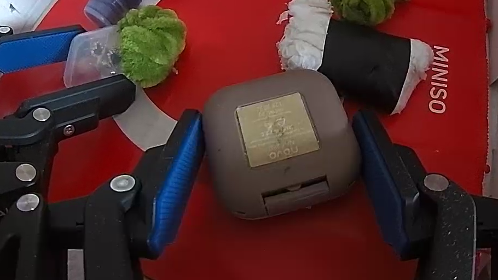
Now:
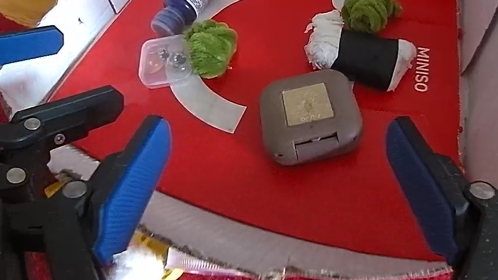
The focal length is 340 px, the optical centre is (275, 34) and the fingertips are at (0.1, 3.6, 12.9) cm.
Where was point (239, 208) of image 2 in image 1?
[181, 277]
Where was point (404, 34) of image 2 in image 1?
[416, 28]
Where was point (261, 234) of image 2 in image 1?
out of view
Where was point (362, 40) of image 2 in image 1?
[357, 38]
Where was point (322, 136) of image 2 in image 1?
[303, 183]
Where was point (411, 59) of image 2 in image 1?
[426, 68]
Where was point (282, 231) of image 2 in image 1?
out of view
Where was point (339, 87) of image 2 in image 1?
[323, 102]
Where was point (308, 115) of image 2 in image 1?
[280, 149]
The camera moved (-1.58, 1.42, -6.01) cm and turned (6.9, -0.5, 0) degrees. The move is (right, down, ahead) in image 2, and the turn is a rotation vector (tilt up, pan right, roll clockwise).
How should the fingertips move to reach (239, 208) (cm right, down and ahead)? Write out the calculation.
Match in image 1: (181, 277)
Lens distortion: too large to triangulate
Estimated depth ≈ 14.6 cm
Right of the camera ≈ -1.7 cm
Down from the camera ≈ 8.3 cm
Offset = (right, down, depth) − fingertips = (-1.7, 8.3, 14.6) − (0.1, 3.6, 12.9) = (-1.8, 4.7, 1.7) cm
Between the fingers? no
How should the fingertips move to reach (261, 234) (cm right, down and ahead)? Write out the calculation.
Match in image 1: out of view, so can't triangulate
Estimated depth ≈ 12.9 cm
Right of the camera ≈ -0.6 cm
Down from the camera ≈ 8.7 cm
Offset = (right, down, depth) − fingertips = (-0.6, 8.7, 12.9) − (0.1, 3.6, 12.9) = (-0.7, 5.1, 0.0) cm
Between the fingers? no
